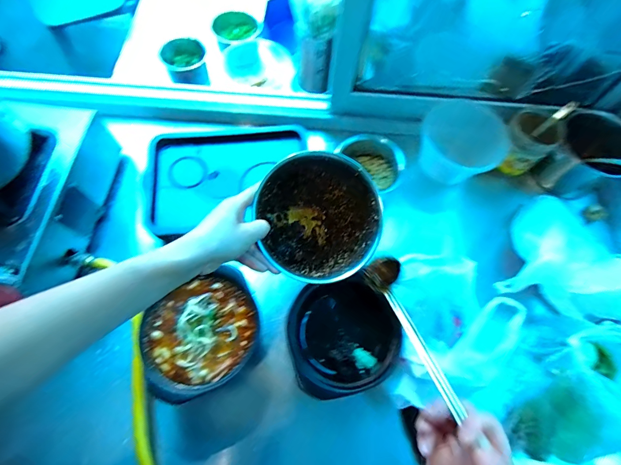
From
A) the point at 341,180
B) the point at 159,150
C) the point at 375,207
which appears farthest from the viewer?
the point at 159,150

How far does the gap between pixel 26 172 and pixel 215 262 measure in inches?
16.71

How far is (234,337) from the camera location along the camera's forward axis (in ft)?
1.642

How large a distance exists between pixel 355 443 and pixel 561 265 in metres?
0.430

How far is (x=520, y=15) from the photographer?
0.804m

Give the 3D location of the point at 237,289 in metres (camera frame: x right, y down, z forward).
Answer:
(-0.118, 0.092, 0.525)

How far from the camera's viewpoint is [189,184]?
0.640 meters

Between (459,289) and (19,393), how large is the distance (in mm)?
501

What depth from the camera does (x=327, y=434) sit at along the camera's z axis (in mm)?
542

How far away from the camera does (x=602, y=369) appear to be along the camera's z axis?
20.34 inches

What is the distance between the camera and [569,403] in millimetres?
465

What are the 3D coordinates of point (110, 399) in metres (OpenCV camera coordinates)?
(-0.327, 0.274, 0.533)

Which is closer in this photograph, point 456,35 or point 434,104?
point 434,104

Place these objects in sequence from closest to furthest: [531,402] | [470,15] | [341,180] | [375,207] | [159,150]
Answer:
[375,207]
[341,180]
[531,402]
[159,150]
[470,15]

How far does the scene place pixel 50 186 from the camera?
527 millimetres

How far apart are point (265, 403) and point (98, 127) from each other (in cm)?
56.5

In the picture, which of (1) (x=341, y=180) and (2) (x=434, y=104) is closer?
(1) (x=341, y=180)

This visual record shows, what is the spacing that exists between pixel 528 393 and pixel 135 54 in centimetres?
125.6

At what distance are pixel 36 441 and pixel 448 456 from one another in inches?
23.66

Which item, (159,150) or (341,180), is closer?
(341,180)

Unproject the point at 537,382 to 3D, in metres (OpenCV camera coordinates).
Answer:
(0.352, 0.233, 0.499)

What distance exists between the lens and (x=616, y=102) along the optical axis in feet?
2.084

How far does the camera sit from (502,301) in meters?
0.451
